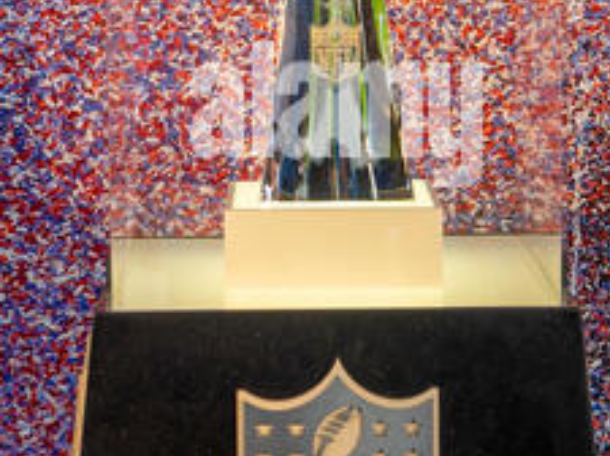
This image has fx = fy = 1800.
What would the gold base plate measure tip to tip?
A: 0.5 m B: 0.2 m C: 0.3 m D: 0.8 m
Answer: A
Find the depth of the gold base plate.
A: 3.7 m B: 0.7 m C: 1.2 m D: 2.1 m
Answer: D
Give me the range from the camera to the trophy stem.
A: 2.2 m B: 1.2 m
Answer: A
